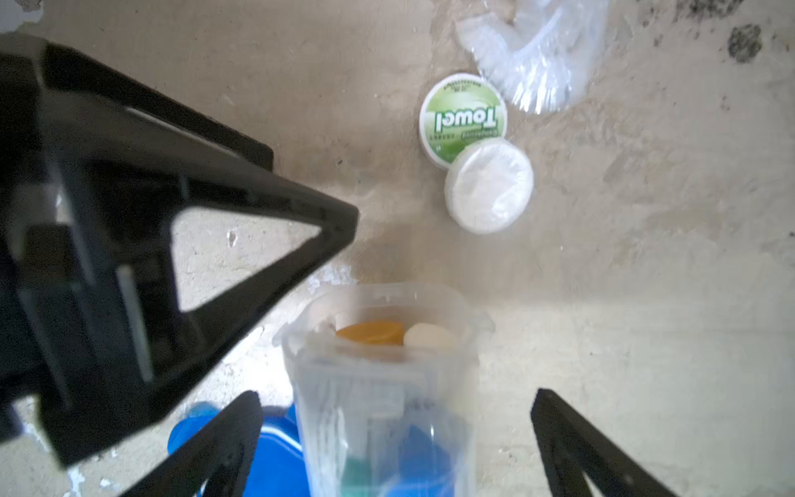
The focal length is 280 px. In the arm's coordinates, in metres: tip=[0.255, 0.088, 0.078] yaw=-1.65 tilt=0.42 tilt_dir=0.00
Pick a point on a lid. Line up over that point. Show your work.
Lid: at (462, 112)
Spot straight below the gripper: (401, 345)
Gap right in the picture ≈ 0.032 m
Gap up in the picture ≈ 0.115 m
Picture right, in the arm's axes = (cos(yaw), sin(yaw)) = (cos(-1.65), sin(-1.65)) = (-0.079, -0.997)
Picture up, in the arm's axes = (-sin(yaw), cos(yaw)) = (0.997, -0.079)
Move = gap right × picture right + gap up × picture up = 0.032 × (-0.079, -0.997) + 0.115 × (0.997, -0.079) = (0.112, -0.041) m
Target = tip + move = (0.255, 0.088) + (0.112, -0.041) = (0.367, 0.047) m
Distance to move = √(0.112² + (-0.041)²) = 0.119 m
Lined up before the move (within 0.02 m)? 0.119 ≥ 0.02, so no
